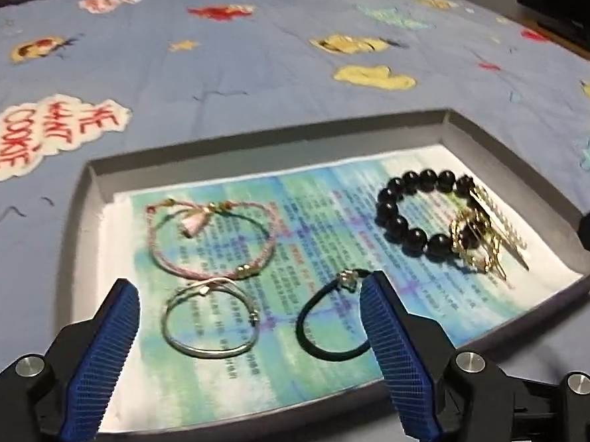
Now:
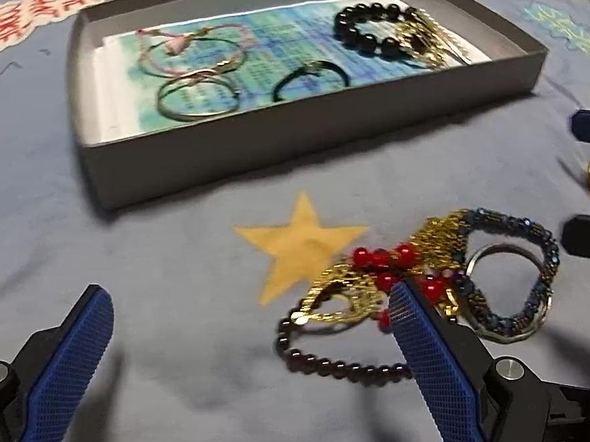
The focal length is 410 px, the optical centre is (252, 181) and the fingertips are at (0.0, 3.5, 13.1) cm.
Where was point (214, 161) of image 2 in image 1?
[217, 441]
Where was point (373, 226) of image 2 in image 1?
out of view
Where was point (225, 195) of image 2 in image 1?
out of view
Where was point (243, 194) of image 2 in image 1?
out of view
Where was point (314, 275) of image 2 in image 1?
out of view
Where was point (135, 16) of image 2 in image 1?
[150, 173]
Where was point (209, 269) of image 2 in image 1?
out of view
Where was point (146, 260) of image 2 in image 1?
out of view
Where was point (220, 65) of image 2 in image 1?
[241, 269]
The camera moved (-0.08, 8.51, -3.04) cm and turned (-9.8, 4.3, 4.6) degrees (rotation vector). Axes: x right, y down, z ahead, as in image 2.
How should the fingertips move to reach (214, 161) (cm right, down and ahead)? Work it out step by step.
Match in image 1: (217, 441)
Lens distortion: too large to triangulate
Estimated depth ≈ 17.5 cm
Right of the camera = (x - centre x) · depth / focal length = (214 - 252) · 17.5 / 410 = -1.6 cm
Down from the camera = (y - centre y) · depth / focal length = (161 - 181) · 17.5 / 410 = -0.9 cm
From the fingertips = (right, down, depth) - fingertips = (-1.6, -0.9, 17.5) - (0.0, 3.5, 13.1) = (-1.6, -4.4, 4.4) cm
Is that point where the fingertips would close? no
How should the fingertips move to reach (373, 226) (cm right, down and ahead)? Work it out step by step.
Match in image 1: out of view, so can't triangulate
Estimated depth ≈ 16.8 cm
Right of the camera ≈ 5.2 cm
Down from the camera ≈ 1.9 cm
From the fingertips = (right, down, depth) - fingertips = (5.2, 1.9, 16.8) - (0.0, 3.5, 13.1) = (5.2, -1.6, 3.7) cm
Is that point where the fingertips would close? no
